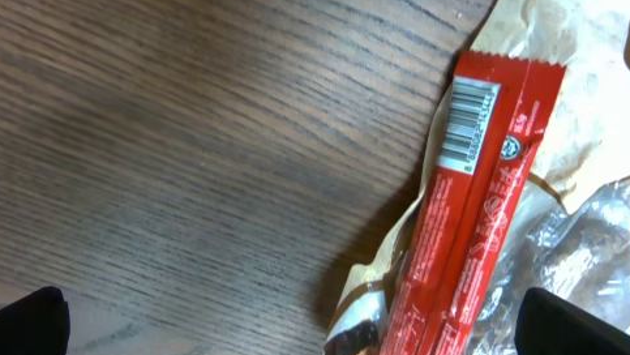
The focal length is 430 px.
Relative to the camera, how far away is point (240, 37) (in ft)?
0.484

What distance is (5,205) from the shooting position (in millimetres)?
155

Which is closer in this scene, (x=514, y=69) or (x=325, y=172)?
(x=514, y=69)

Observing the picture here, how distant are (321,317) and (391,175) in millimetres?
69

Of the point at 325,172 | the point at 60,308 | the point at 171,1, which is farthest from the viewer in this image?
the point at 325,172

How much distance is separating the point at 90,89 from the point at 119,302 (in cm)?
8.7

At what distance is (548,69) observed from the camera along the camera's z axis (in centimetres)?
14.2

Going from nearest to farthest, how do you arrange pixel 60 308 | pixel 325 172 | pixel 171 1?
pixel 60 308
pixel 171 1
pixel 325 172

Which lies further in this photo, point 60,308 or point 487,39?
point 487,39

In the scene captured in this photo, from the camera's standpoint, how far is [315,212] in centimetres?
17.1

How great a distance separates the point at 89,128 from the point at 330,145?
0.090 metres

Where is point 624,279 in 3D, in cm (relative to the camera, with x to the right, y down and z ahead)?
(11.4, 3.8, 16.5)

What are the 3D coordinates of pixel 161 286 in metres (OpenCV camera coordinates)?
(-0.064, 0.045, 0.172)

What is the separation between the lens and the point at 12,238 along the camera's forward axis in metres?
0.159

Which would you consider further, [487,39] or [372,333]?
[372,333]

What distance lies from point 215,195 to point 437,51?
9.9 centimetres

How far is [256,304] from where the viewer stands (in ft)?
0.590

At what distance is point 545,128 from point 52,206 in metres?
0.180

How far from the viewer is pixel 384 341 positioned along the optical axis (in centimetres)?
16.8

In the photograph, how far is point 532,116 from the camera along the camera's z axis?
145mm

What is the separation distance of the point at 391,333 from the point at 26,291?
0.147 m

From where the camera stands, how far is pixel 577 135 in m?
0.148

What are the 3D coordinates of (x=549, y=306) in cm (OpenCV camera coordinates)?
(4.3, 2.3, 8.0)
